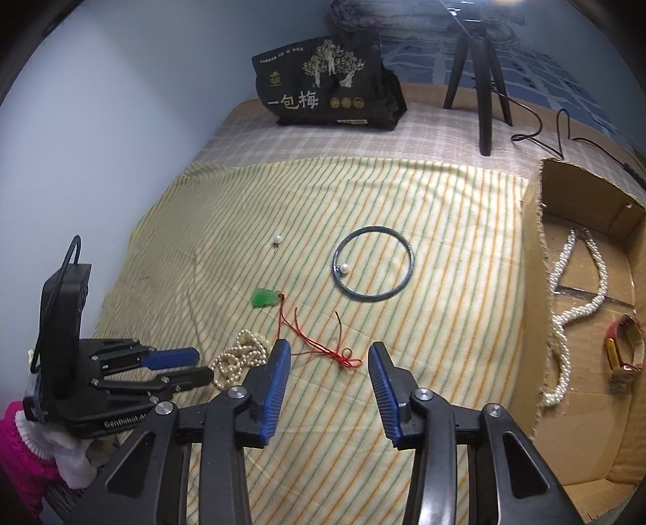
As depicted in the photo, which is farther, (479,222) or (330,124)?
(330,124)

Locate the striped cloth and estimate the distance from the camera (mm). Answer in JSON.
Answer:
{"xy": [444, 226], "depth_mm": 202}

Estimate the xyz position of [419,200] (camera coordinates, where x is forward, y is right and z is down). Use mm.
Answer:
(221, 92, -78)

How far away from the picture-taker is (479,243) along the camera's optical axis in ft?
0.61

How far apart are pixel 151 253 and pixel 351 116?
1.232 feet

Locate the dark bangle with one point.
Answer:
(408, 246)

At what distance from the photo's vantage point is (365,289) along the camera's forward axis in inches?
7.91

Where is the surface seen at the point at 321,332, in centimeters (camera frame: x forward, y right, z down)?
(19.7, -0.3, 4.2)

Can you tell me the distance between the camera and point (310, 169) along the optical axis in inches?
11.41

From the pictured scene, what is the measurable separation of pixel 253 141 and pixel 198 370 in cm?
38.2

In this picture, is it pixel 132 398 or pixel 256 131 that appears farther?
pixel 256 131

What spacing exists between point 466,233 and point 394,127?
7.91 inches

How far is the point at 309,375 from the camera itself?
0.606ft

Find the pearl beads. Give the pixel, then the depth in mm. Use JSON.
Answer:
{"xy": [238, 355], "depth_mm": 212}

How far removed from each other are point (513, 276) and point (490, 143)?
0.19 m

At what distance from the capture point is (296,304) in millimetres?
217

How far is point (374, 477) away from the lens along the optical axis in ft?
0.44

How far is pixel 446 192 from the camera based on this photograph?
214 mm

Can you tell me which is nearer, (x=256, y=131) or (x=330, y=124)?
(x=330, y=124)

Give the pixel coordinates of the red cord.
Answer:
(323, 347)

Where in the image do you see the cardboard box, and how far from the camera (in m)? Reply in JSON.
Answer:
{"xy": [533, 226], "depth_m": 0.126}

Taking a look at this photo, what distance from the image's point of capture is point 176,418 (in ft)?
0.20
